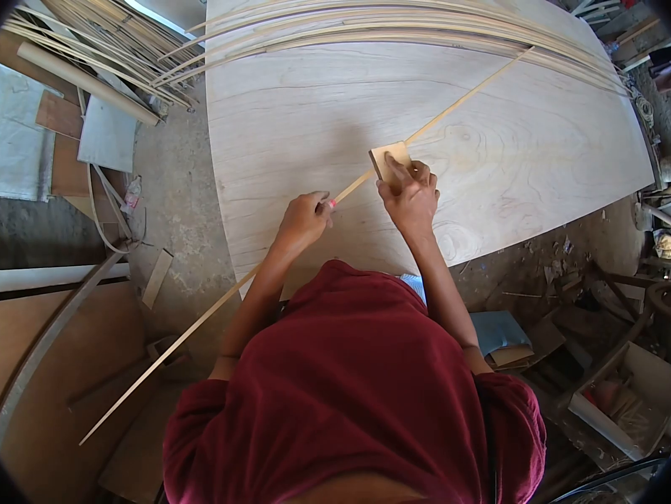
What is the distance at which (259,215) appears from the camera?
0.526 m

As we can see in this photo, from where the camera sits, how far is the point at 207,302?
1.296 metres

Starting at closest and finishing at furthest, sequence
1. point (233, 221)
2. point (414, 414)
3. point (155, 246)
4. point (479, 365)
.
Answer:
1. point (414, 414)
2. point (479, 365)
3. point (233, 221)
4. point (155, 246)

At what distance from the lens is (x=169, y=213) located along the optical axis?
1.245 meters

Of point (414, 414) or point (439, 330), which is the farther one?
point (439, 330)

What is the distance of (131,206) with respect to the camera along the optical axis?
1202 mm

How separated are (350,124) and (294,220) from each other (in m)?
0.322

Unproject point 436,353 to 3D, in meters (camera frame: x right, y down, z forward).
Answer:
(0.097, 0.098, 0.221)

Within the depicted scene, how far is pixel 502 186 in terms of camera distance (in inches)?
21.98

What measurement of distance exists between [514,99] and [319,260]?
2.514 feet

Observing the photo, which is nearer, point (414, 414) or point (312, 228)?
point (414, 414)

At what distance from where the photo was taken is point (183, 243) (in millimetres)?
1259

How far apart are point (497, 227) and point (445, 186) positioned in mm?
176

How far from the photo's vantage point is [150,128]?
3.911 ft

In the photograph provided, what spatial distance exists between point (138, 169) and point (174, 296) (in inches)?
32.72

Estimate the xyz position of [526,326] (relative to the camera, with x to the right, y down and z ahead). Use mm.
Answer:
(1159, 460, 1203)

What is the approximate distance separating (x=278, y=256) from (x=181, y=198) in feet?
4.039

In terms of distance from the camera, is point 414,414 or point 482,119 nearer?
point 414,414

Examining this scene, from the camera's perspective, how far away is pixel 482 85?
0.546 meters

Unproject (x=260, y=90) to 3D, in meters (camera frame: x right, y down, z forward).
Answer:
(-0.182, -0.388, 0.516)

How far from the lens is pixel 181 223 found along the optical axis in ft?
4.098

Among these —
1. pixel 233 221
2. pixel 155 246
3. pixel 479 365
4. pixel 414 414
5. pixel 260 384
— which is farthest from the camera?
pixel 155 246

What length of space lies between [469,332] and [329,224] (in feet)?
0.922
